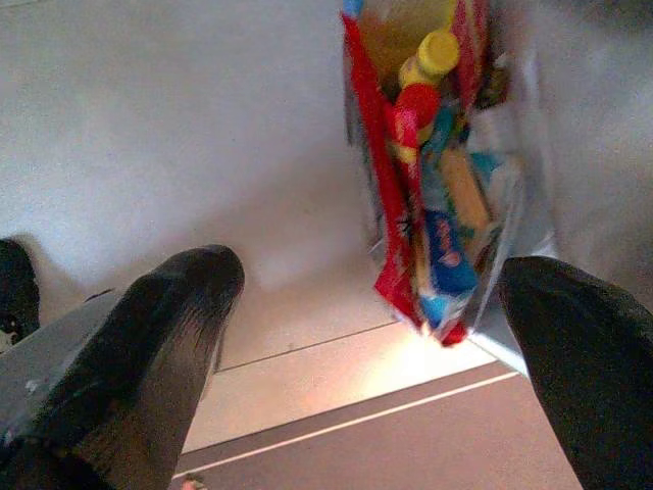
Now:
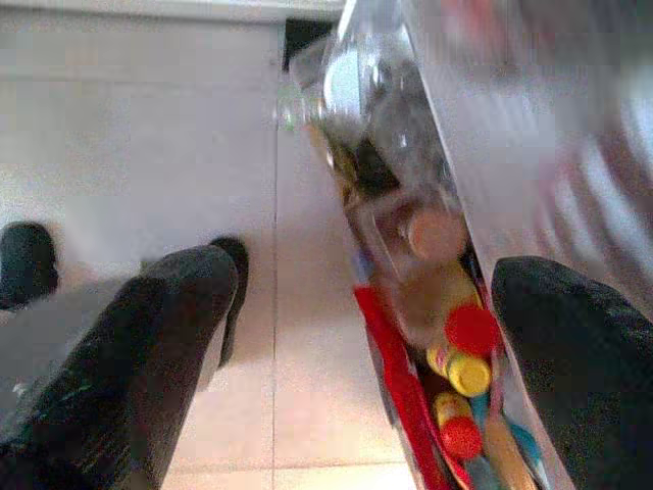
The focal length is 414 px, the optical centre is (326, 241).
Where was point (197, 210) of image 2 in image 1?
[277, 76]
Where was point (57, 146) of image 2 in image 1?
[127, 47]
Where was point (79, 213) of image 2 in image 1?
[164, 109]
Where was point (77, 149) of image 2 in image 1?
[146, 45]
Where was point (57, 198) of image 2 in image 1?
[140, 99]
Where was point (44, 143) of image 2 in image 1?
[113, 47]
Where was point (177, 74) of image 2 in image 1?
out of view
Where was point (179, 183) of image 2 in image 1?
[253, 53]
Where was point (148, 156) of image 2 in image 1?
[216, 35]
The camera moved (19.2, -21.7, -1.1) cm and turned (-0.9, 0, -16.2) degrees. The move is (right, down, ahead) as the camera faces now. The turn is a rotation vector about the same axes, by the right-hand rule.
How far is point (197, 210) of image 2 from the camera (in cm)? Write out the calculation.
Same point in image 1: (277, 76)
Lens distortion: small
Without the rotation = (277, 76) rotated by (0.9, 0, 16.2) degrees = (326, 61)
Shift in y = 61 − 210 = -149 px
Pixels from centre = 61 − 241 = -180 px
Depth = (focal length × move down − pixels from centre × move ahead) ÷ shift = (414 × (-21.7) − (-180) × (-1.1)) ÷ (-149) = (-8983.8 − 198) ÷ (-149) = -9181.8 ÷ (-149) = 61.6 cm
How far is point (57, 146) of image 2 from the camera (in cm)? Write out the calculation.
Same point in image 1: (127, 47)
Lens distortion: small
Without the rotation = (127, 47) rotated by (0.9, 0, 16.2) degrees = (189, -9)
Shift in y = -9 − 146 = -155 px
Pixels from centre = -9 − 241 = -250 px
Depth = (focal length × move down − pixels from centre × move ahead) ÷ shift = (414 × (-21.7) − (-250) × (-1.1)) ÷ (-155) = (-8983.8 − 275) ÷ (-155) = -9258.8 ÷ (-155) = 59.7 cm
